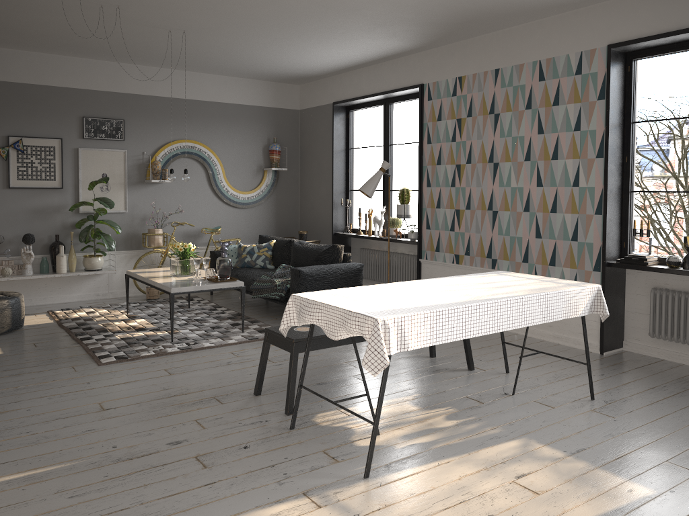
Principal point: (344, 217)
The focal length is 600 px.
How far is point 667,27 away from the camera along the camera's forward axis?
4.62 m

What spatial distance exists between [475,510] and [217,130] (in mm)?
6720

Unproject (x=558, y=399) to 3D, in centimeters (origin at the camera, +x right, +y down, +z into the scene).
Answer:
(143, 122, 398)

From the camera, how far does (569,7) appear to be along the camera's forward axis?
518 cm

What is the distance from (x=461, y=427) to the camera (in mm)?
3491

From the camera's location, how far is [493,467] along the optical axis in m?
2.99

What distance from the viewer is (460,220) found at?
253 inches

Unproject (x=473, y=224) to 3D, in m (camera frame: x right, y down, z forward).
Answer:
(1.36, 0.08, 6.29)

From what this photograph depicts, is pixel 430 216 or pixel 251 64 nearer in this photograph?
pixel 430 216

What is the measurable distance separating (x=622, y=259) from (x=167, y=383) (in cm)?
375

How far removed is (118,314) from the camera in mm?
6460

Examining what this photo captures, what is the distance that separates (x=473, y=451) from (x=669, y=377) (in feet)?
7.15

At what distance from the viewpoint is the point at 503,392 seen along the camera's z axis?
4121mm

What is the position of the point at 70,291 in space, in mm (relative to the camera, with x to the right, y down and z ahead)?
(-3371, 912, 7336)

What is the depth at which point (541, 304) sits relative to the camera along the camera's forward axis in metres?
3.52

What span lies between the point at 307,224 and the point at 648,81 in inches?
1326

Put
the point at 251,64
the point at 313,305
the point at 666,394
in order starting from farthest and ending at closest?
the point at 251,64 > the point at 666,394 > the point at 313,305

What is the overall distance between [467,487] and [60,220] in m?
6.13

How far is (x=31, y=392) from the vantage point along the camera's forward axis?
13.3ft

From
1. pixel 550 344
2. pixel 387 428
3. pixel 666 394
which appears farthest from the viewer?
pixel 550 344

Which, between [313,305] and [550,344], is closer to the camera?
[313,305]

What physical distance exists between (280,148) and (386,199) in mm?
1944

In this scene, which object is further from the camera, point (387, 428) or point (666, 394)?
point (666, 394)
